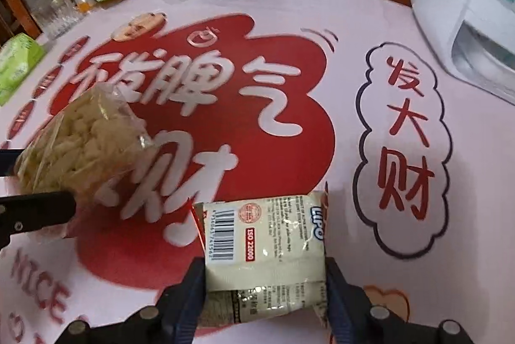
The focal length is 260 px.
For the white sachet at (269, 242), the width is 0.05 m.
